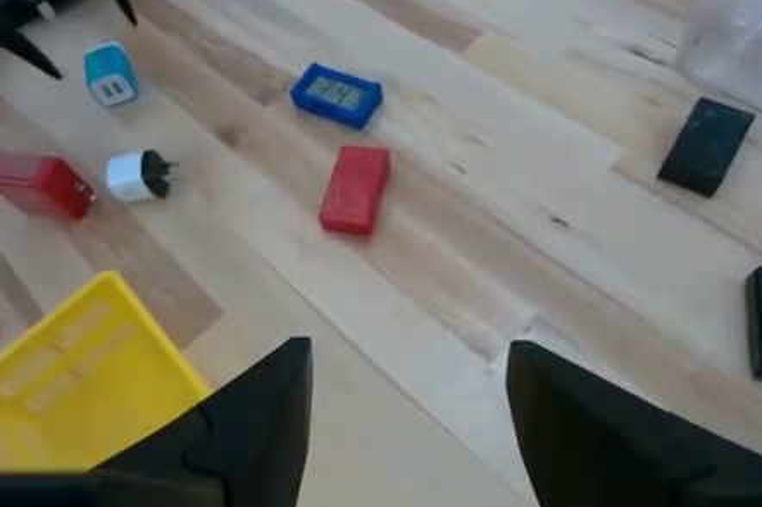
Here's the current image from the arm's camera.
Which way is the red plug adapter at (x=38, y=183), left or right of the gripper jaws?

Left.

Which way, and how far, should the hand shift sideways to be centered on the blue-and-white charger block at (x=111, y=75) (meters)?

0.212 meters to the left.

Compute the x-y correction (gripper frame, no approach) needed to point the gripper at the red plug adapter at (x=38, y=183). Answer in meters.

0.235 meters to the left; 0.026 meters down.

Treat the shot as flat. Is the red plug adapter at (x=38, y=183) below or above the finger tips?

Above.

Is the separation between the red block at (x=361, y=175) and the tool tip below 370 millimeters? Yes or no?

Yes.

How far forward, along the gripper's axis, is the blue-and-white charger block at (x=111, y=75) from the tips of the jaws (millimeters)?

382 millimeters.

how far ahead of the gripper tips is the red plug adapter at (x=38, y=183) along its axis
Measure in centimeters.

28.9 centimeters.

